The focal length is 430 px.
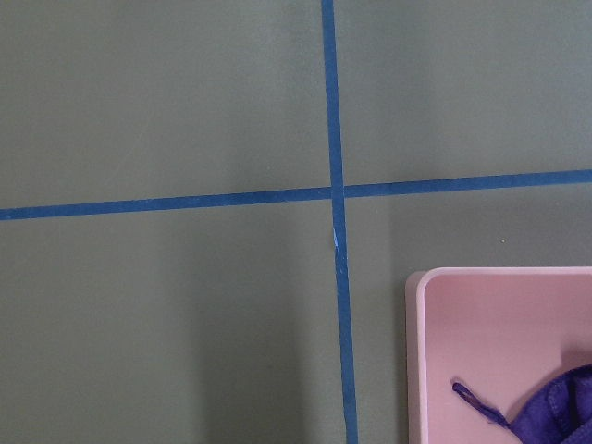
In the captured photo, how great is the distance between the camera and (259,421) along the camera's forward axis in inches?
13.69

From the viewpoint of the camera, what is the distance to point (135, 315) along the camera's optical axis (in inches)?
14.25

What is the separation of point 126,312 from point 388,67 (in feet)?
0.982

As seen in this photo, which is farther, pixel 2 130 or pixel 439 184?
pixel 2 130

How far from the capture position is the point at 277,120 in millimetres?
357

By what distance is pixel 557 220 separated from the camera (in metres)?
0.333

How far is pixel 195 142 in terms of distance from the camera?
0.363 m

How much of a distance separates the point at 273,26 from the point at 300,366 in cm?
28.4

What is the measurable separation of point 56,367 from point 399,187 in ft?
1.075

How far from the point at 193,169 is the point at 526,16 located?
11.73 inches

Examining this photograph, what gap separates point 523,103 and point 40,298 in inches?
17.11

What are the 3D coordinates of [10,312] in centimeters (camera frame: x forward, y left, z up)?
(37.3, 25.1, -8.0)

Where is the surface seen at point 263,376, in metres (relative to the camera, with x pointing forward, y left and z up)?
(0.349, 0.028, -0.128)

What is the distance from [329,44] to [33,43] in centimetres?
26.5

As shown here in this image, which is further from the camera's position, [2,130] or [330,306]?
[2,130]

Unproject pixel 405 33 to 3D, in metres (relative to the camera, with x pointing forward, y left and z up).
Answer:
(0.350, -0.089, 0.153)

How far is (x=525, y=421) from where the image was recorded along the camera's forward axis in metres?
0.320

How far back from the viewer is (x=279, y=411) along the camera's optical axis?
0.347 metres

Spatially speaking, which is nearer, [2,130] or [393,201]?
[393,201]

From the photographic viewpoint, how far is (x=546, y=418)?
12.55 inches

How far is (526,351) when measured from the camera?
32.8 cm
